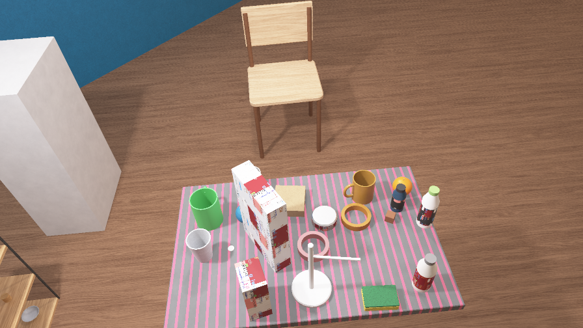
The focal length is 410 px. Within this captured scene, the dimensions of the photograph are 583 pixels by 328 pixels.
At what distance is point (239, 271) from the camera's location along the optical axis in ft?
3.482

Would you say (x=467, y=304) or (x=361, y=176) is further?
(x=467, y=304)

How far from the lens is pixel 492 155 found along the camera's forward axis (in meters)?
2.645

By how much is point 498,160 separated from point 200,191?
205.6cm

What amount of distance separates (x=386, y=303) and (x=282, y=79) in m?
1.715

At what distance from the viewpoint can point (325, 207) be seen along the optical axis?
1.367 metres

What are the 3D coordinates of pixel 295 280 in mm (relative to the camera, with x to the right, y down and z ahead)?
(12, 343, 1212)

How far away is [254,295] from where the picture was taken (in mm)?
1050

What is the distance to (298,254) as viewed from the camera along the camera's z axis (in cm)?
128.7

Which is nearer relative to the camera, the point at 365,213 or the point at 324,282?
the point at 324,282

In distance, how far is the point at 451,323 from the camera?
191.0 cm

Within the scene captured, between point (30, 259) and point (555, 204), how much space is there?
2.969 m

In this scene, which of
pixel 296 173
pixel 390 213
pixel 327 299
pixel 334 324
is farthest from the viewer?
pixel 296 173

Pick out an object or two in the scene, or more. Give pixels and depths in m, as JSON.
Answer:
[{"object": "can", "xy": [324, 218], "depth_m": 1.337}, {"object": "mug", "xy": [208, 215], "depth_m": 1.309}, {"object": "box", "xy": [254, 288], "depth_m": 1.028}]

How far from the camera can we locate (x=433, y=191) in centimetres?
122.8

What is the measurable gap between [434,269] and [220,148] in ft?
6.396

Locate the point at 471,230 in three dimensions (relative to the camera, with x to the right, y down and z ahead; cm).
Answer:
(99.1, 36.4, 226.2)

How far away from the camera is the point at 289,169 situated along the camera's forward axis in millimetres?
2644
